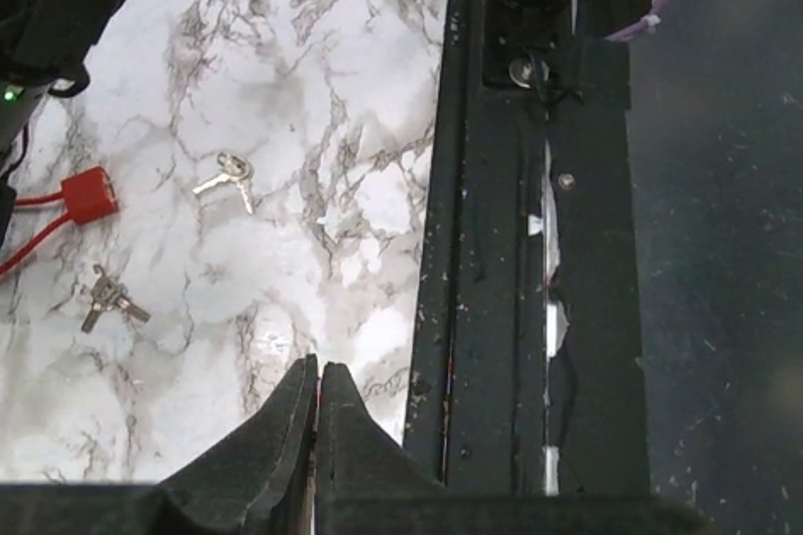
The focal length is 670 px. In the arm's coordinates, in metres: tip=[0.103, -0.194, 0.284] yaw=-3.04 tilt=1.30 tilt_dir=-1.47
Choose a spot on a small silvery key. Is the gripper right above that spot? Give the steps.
Small silvery key: at (109, 292)
Going straight down, the gripper lands at: (350, 517)
Error right in the picture ~ -0.164 m
Error up in the picture ~ 0.147 m
Picture right, in the arm's axes = (cos(yaw), sin(yaw)) = (cos(-3.04), sin(-3.04)) = (-0.995, -0.101)
Picture up, in the arm's axes = (-sin(yaw), cos(yaw)) = (0.101, -0.995)
Move = error right * picture right + error up * picture up = -0.164 * (-0.995, -0.101) + 0.147 * (0.101, -0.995) = (0.178, -0.130) m
Target = tip + move = (0.103, -0.194) + (0.178, -0.130) = (0.281, -0.324) m
Length of the move = sqrt(0.178**2 + (-0.130)**2) = 0.220 m
Lined up (within 0.02 m)? 0.220 >= 0.02, so no
